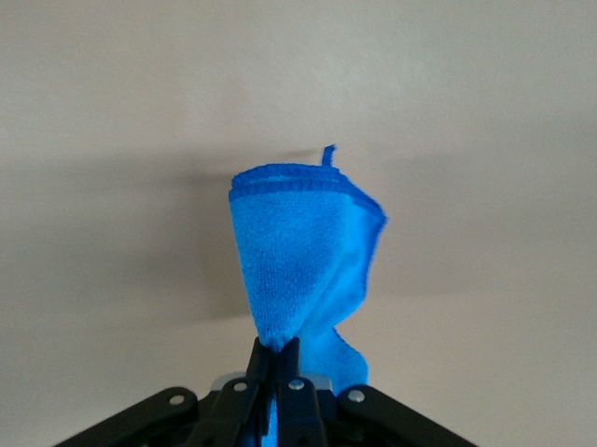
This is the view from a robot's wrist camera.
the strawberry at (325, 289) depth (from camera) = not found
the towel at (300, 261) distance to camera = 0.152 m
depth reading for the surface at (34, 331) = 0.374 m
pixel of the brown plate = no brown plate in this image
